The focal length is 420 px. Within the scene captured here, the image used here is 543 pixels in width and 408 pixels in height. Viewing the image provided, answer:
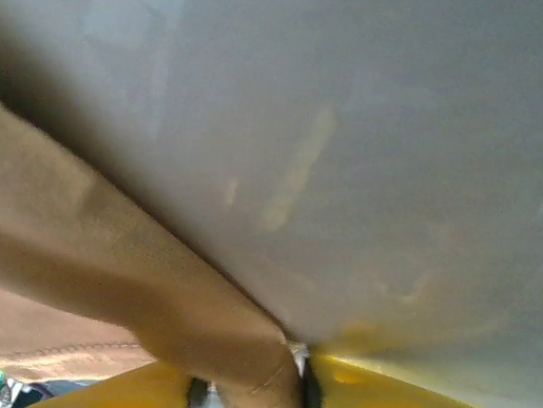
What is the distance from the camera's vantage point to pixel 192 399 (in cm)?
7.4

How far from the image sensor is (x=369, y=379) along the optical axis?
0.07 m

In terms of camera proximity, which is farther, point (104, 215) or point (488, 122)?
point (104, 215)

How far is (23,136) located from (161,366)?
50mm

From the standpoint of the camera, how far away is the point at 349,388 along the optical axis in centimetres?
7.2

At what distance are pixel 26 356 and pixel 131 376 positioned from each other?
0.06 m

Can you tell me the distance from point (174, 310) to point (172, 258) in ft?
0.03

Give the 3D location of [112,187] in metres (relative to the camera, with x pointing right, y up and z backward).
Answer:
(-0.023, 0.002, -0.059)

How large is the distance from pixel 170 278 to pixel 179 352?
1.5 cm

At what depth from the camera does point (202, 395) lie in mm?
83

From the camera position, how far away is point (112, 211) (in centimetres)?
6.0

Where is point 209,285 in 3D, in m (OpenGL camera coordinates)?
(-0.011, -0.014, -0.070)

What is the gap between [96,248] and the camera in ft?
0.21

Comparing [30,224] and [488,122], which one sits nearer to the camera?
[488,122]

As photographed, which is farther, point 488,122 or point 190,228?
point 190,228

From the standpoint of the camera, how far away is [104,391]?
0.225ft

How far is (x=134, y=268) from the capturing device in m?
0.07

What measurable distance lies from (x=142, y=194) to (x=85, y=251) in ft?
0.05

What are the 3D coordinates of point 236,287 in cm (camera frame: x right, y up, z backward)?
(-0.6, -1.5, -7.4)

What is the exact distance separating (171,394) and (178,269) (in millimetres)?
22

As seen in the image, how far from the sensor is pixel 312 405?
7.8cm
